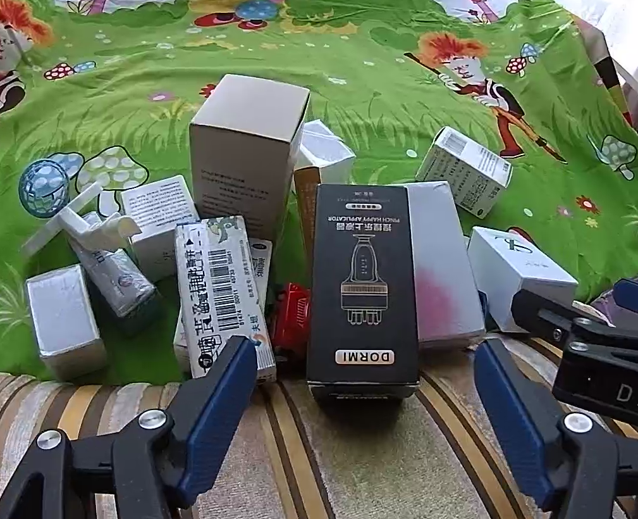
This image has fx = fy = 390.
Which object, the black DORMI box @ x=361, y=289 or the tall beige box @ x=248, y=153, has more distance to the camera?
the tall beige box
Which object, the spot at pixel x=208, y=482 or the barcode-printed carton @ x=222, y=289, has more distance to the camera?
the barcode-printed carton @ x=222, y=289
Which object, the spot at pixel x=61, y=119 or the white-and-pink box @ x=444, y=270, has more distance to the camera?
the spot at pixel x=61, y=119
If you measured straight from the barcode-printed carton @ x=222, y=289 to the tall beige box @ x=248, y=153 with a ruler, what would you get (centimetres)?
6 centimetres
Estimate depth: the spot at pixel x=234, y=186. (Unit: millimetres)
193 millimetres
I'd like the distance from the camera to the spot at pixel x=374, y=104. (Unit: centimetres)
37 centimetres
